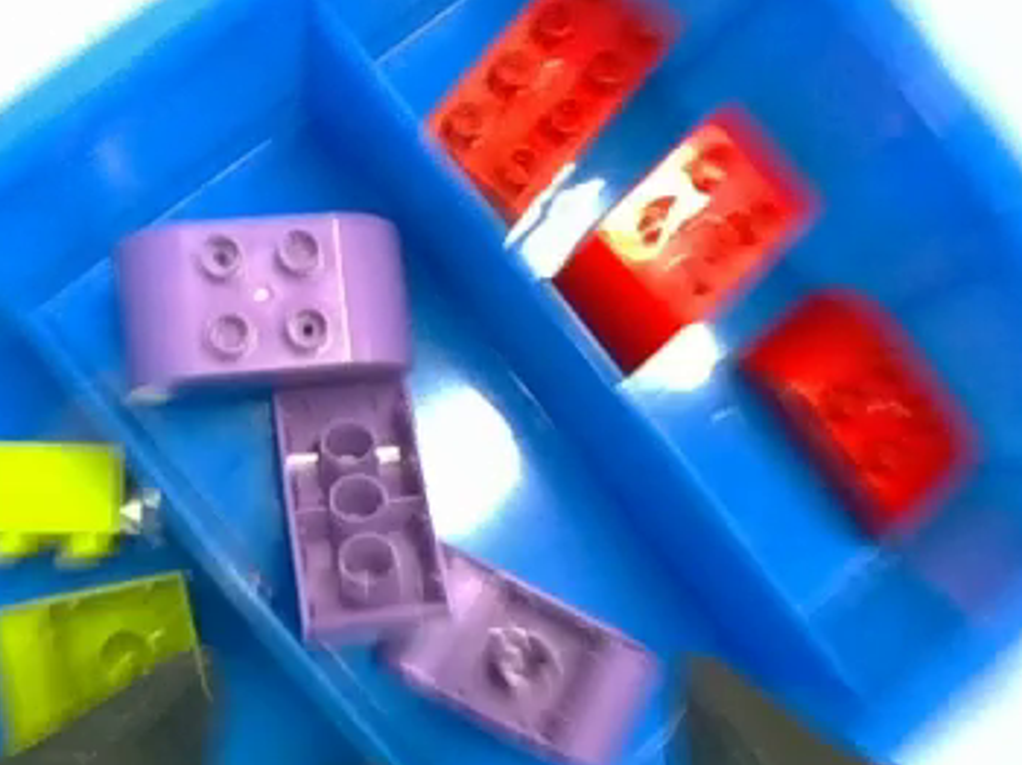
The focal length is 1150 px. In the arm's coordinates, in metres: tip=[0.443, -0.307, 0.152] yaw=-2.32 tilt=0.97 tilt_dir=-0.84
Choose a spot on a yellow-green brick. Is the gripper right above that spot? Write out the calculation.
Yellow-green brick: at (62, 652)
Going straight down, the gripper lands at: (393, 665)
Gap right in the picture ~ -0.072 m
Gap up in the picture ~ 0.004 m
Picture right, in the arm's axes = (cos(yaw), sin(yaw)) = (cos(-2.32), sin(-2.32)) = (-0.681, -0.732)
Picture up, in the arm's axes = (-sin(yaw), cos(yaw)) = (0.732, -0.681)
Move = gap right * picture right + gap up * picture up = -0.072 * (-0.681, -0.732) + 0.004 * (0.732, -0.681) = (0.052, 0.050) m
Target = tip + move = (0.443, -0.307) + (0.052, 0.050) = (0.495, -0.257) m
Distance to move = sqrt(0.052**2 + 0.050**2) = 0.072 m
Lined up (within 0.02 m)? 0.072 >= 0.02, so no
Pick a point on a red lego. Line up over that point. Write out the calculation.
Red lego: at (588, 39)
Going straight down, the gripper lands at: (393, 665)
Gap right in the picture ~ 0.046 m
Gap up in the picture ~ 0.148 m
Picture right, in the arm's axes = (cos(yaw), sin(yaw)) = (cos(-2.32), sin(-2.32)) = (-0.681, -0.732)
Picture up, in the arm's axes = (-sin(yaw), cos(yaw)) = (0.732, -0.681)
Move = gap right * picture right + gap up * picture up = 0.046 * (-0.681, -0.732) + 0.148 * (0.732, -0.681) = (0.077, -0.134) m
Target = tip + move = (0.443, -0.307) + (0.077, -0.134) = (0.520, -0.441) m
Distance to move = sqrt(0.077**2 + (-0.134)**2) = 0.155 m
Lined up to begin with (within 0.02 m)? 0.155 >= 0.02, so no
